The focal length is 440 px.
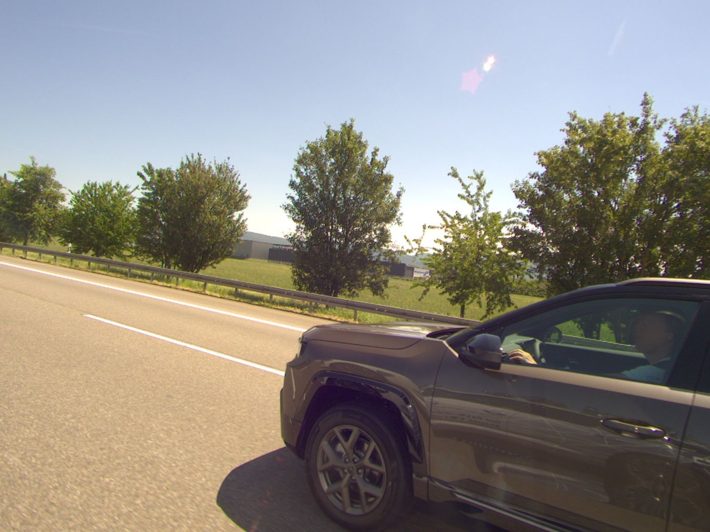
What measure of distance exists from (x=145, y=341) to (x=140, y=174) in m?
23.0

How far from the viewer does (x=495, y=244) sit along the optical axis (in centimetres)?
1798

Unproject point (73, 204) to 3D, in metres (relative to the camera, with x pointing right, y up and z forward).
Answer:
(-22.18, 4.64, 35.53)

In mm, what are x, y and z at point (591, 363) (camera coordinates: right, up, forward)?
(1160, -459, 2095)

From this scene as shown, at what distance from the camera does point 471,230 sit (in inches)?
682

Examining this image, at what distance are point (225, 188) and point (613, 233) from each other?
68.3ft

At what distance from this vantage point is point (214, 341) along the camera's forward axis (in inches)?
323

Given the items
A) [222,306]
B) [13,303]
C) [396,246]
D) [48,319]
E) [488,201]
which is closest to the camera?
[48,319]

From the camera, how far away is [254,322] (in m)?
11.9

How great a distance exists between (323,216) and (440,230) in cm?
541

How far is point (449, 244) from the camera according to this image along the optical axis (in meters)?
18.7

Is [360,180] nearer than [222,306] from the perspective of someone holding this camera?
No

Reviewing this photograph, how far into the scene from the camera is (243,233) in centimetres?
2669

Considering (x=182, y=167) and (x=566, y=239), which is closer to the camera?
(x=566, y=239)

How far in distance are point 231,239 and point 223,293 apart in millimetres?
5756

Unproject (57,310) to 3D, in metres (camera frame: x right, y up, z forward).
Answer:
(-6.33, -0.91, 9.54)

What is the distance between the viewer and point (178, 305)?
1355 cm

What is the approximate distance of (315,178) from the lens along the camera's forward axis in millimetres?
22367

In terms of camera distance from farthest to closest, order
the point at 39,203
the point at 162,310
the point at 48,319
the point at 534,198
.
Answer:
1. the point at 39,203
2. the point at 534,198
3. the point at 162,310
4. the point at 48,319

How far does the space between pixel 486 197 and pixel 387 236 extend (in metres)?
4.63

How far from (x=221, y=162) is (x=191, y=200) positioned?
3282mm

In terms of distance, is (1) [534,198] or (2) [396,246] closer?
(1) [534,198]

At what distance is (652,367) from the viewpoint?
309 cm
